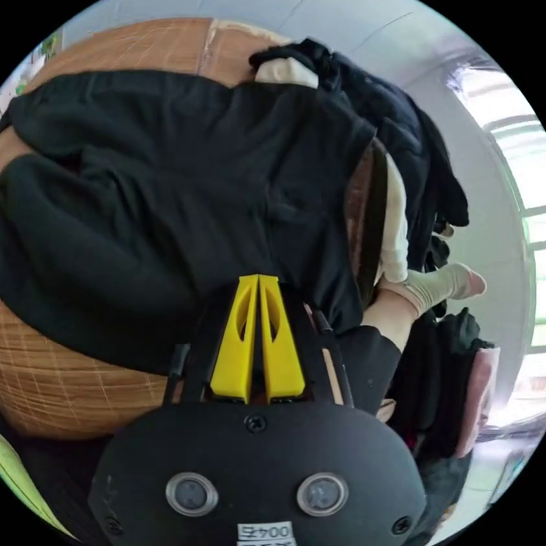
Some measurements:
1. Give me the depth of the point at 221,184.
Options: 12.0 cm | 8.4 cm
12.0 cm
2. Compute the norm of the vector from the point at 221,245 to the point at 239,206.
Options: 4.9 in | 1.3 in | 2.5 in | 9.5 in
1.3 in
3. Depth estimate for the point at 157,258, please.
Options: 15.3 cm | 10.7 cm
10.7 cm
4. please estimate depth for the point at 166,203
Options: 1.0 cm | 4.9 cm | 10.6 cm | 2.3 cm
10.6 cm
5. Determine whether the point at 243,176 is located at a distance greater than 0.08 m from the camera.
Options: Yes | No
Yes
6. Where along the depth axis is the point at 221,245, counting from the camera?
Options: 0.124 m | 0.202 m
0.124 m
